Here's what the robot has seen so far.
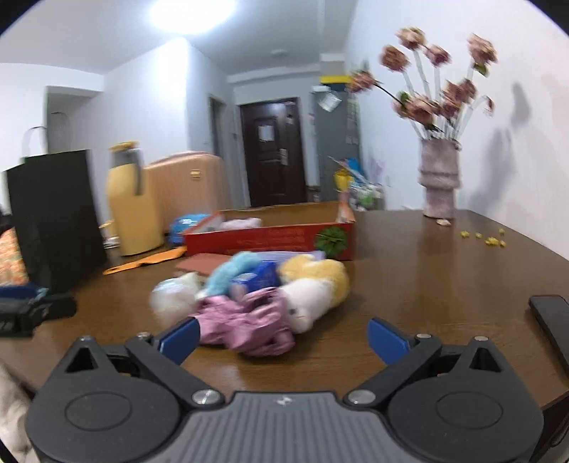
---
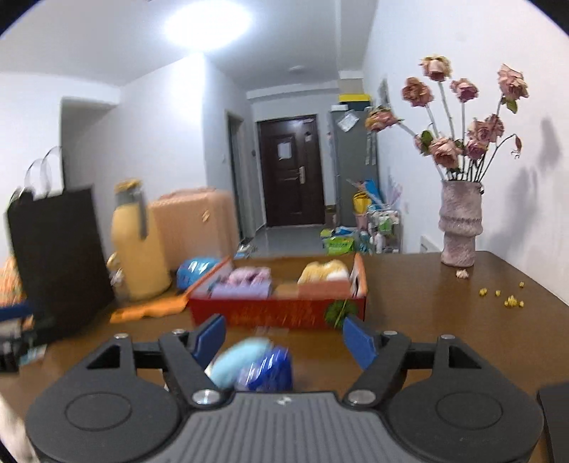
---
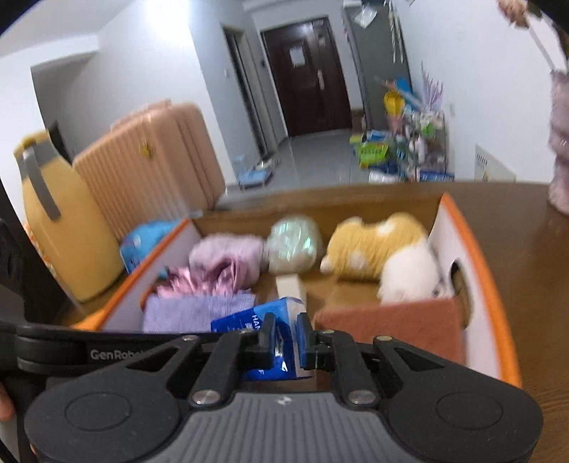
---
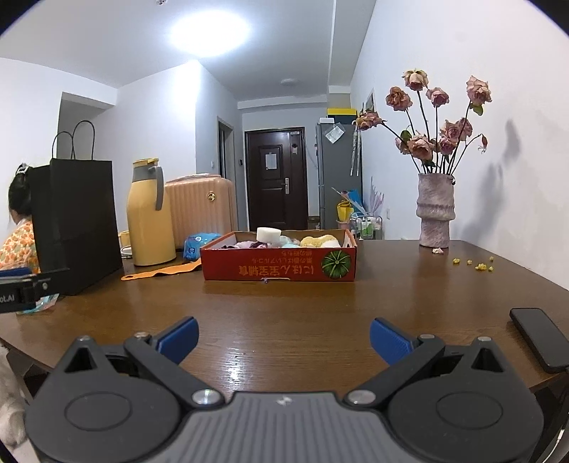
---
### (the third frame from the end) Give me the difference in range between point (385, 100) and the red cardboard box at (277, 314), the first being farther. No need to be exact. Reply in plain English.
Depth difference is 1.5 meters.

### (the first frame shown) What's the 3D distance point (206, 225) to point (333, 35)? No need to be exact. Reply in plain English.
About 3.3 meters.

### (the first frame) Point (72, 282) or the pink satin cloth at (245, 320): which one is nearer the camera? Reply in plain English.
Pretty sure it's the pink satin cloth at (245, 320).

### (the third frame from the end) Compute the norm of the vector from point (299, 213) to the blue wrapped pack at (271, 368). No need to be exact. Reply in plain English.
Roughly 4.8 meters in a straight line.

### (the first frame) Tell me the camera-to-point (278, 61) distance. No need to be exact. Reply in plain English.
Depth: 3.6 meters.

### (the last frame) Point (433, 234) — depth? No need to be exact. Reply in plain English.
Point (433, 234) sits about 0.7 meters away.

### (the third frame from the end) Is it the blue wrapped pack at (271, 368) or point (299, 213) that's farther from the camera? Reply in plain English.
Point (299, 213) lies farther out.

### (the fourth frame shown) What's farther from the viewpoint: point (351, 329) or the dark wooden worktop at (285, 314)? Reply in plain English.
Looks like the dark wooden worktop at (285, 314).

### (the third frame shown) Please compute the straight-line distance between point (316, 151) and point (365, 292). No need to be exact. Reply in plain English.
About 3.5 meters apart.

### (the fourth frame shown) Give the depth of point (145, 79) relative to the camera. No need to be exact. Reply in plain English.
The camera is 2.6 meters from point (145, 79).

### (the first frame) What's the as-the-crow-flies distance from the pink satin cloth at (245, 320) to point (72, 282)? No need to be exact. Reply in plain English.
I get 0.5 meters.

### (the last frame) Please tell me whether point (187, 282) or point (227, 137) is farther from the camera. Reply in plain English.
point (227, 137)

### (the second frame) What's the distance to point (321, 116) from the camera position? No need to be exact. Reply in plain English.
Approximately 4.4 meters.

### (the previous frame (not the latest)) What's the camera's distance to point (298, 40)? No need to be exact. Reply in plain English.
3.2 meters from the camera.

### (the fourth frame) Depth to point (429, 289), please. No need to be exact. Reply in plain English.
It's about 0.4 meters away.

